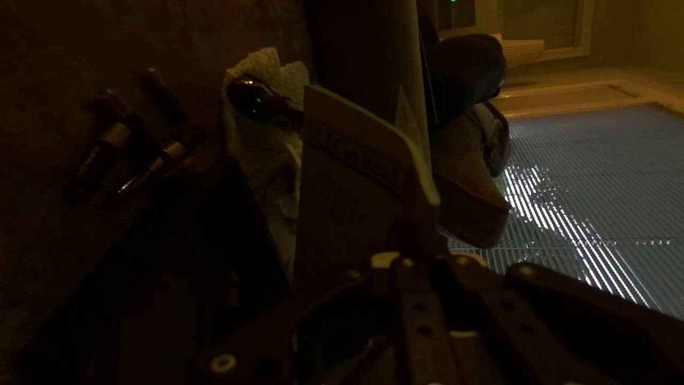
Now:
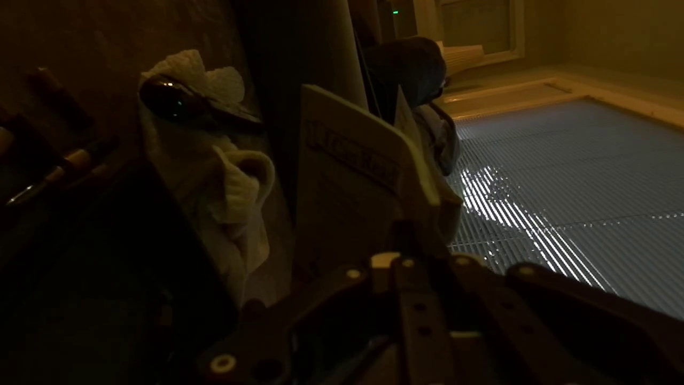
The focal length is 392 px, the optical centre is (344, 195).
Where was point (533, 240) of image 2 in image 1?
[579, 252]
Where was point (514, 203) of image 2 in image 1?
[562, 211]
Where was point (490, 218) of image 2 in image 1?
[535, 224]
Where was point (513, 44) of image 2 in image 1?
[577, 40]
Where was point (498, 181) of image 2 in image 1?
[546, 186]
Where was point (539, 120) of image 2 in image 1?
[599, 124]
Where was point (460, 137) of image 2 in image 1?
[511, 137]
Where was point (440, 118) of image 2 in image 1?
[494, 118]
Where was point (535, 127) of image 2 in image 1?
[593, 132]
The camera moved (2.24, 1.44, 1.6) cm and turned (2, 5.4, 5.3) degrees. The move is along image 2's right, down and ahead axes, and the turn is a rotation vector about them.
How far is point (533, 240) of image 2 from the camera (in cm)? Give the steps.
Same point in image 1: (579, 252)
Lens distortion: small
Corrected for the turn = (579, 252) rotated by (-2, -5.4, -5.3) degrees = (537, 243)
Shift in x = 537 - 533 = 4 px, too small to triangulate
Estimated depth: about 150.4 cm
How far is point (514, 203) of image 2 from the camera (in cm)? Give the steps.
Same point in image 1: (562, 211)
Lens distortion: small
Corrected for the turn = (562, 211) rotated by (-2, -5.4, -5.3) degrees = (517, 206)
Shift in x = 517 - 514 = 3 px, too small to triangulate
Estimated depth: about 180.8 cm
